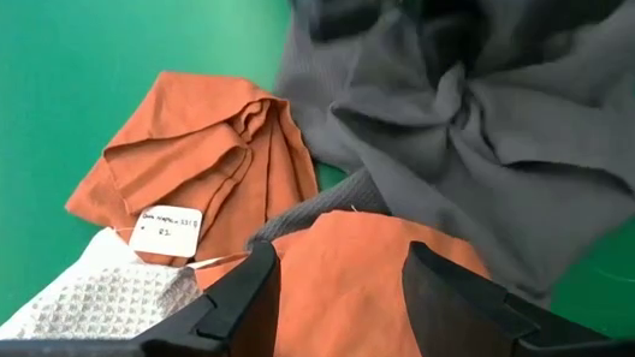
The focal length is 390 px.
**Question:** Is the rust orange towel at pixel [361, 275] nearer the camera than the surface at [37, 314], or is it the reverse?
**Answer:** The rust orange towel at pixel [361, 275]

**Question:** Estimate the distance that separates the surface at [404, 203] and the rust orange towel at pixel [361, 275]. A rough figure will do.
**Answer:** 7 cm

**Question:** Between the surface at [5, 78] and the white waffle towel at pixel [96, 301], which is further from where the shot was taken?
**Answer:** The surface at [5, 78]

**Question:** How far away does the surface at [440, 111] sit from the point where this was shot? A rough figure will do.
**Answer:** 27 cm

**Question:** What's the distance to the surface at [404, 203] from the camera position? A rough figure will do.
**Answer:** 24 cm

